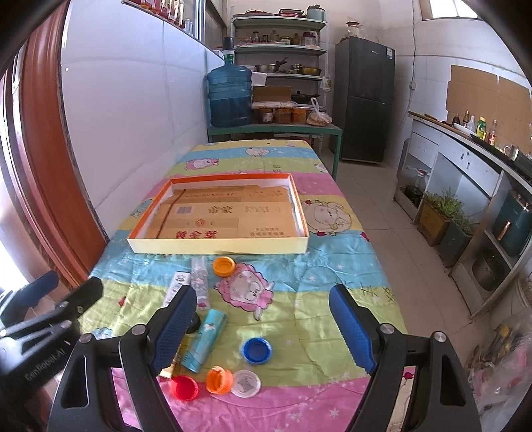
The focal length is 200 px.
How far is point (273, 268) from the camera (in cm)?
29.0
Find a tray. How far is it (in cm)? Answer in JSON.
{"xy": [219, 247], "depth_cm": 30.2}
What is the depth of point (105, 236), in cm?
32.7
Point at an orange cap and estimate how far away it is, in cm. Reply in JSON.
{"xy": [223, 266], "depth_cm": 28.8}
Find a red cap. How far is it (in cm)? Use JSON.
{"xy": [183, 387], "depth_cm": 15.6}
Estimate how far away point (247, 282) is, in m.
0.272
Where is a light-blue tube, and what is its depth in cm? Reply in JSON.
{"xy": [205, 339], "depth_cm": 19.8}
